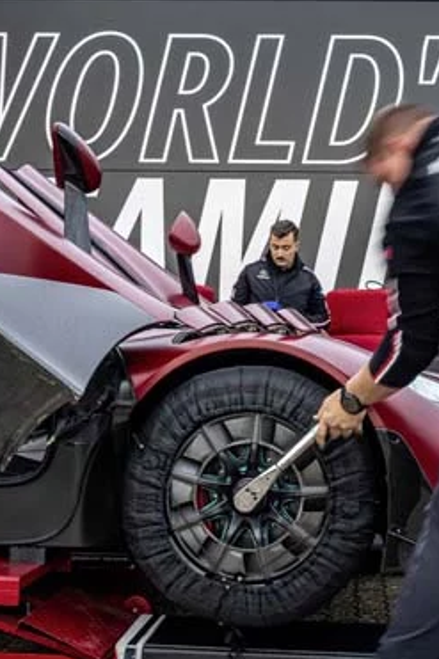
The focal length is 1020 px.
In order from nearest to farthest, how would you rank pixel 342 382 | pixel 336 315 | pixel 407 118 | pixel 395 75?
pixel 407 118
pixel 342 382
pixel 336 315
pixel 395 75

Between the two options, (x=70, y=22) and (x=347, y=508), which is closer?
(x=347, y=508)

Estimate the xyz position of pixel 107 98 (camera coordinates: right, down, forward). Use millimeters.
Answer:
(-646, -1343, 6051)

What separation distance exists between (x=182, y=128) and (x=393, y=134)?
383cm

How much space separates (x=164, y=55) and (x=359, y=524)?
3973mm

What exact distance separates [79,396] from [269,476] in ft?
1.76

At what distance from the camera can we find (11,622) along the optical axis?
3029 millimetres

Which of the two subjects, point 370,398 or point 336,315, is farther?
point 336,315

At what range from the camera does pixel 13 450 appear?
270 centimetres

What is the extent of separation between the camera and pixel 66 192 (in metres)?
3.39

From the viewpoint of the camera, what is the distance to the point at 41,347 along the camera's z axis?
8.76 feet

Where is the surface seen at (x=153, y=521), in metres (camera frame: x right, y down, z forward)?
(-0.18, 0.52, 2.80)

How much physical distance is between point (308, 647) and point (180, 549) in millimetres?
453

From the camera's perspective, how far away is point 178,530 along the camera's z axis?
110 inches

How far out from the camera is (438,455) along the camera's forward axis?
2.77 meters

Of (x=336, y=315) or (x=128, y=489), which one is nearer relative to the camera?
(x=128, y=489)

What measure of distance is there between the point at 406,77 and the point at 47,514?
3.94 m

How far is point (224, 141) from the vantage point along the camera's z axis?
5994 millimetres

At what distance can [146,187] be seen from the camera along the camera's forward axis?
6025 mm

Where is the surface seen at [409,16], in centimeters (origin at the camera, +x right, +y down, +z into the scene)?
(112, -184, 596)

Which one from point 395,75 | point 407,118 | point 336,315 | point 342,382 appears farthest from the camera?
point 395,75

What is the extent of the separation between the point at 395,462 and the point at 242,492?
1.39 feet

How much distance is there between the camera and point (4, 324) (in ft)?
8.82
